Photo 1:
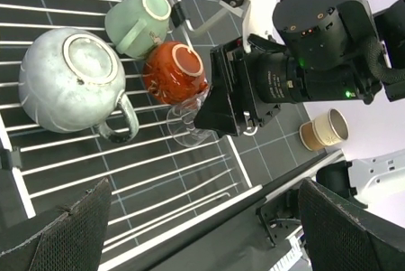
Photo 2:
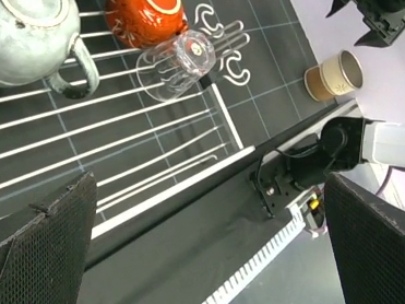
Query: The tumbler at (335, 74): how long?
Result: 10.8 cm.
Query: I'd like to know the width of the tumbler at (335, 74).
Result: 7.0 cm.
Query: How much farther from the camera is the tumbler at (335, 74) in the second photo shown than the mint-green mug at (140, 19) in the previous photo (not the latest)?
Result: 30.4 cm.
